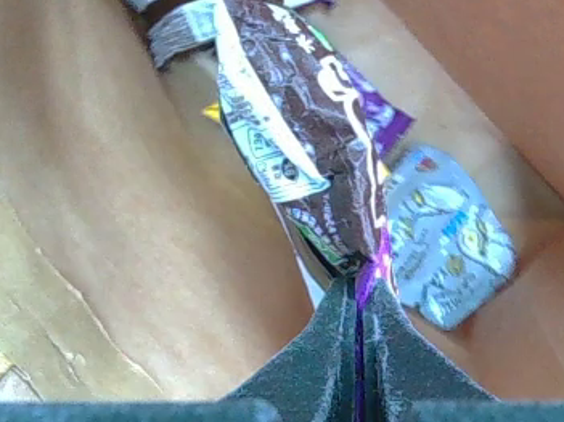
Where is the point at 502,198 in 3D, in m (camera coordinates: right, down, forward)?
(0.141, -0.008, 0.392)

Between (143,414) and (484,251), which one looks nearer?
(143,414)

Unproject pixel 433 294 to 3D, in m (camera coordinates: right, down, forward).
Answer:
(0.094, 0.052, 0.384)

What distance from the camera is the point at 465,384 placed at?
0.272 ft

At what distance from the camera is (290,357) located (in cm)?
9.6

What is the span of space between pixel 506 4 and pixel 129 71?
205 millimetres

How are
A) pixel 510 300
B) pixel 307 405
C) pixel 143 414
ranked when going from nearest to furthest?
pixel 143 414, pixel 307 405, pixel 510 300

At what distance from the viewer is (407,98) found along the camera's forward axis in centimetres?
38.7

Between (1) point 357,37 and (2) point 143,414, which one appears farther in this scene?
(1) point 357,37

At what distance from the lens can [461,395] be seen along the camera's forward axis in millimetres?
78

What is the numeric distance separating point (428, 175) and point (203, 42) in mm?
157

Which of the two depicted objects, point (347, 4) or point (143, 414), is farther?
point (347, 4)

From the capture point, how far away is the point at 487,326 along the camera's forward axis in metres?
0.38

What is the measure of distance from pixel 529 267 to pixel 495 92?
0.402ft

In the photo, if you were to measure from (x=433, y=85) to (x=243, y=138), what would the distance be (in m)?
0.27

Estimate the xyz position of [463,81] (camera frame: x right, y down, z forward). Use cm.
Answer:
(10.7, -7.7, 36.2)

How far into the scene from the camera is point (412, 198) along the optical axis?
1.280 feet

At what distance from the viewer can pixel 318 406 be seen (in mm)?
75

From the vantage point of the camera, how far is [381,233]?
13.4 cm

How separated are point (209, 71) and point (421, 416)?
14.35 inches

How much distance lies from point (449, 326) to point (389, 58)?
171 millimetres

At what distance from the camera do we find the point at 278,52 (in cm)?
13.7

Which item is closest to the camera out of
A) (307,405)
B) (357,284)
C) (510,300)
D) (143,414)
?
(143,414)
